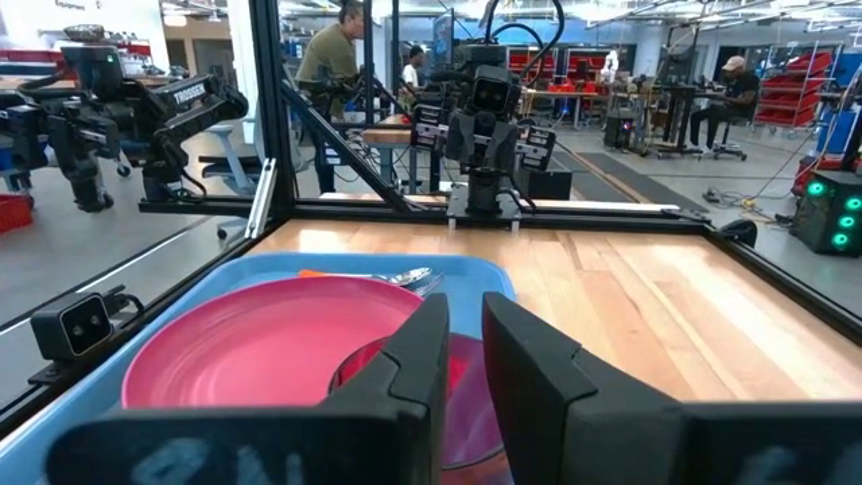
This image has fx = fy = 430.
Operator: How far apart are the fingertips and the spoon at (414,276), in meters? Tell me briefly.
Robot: 0.446 m away.
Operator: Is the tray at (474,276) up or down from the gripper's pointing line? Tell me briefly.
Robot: You'd move down.
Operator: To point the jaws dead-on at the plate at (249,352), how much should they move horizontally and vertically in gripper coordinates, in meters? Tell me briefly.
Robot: You'd move 0.179 m left and 0.175 m down.
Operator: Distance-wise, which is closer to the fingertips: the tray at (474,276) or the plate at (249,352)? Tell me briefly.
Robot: Should be the plate.
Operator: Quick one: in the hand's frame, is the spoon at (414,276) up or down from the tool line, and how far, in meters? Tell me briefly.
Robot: It's 0.179 m down.
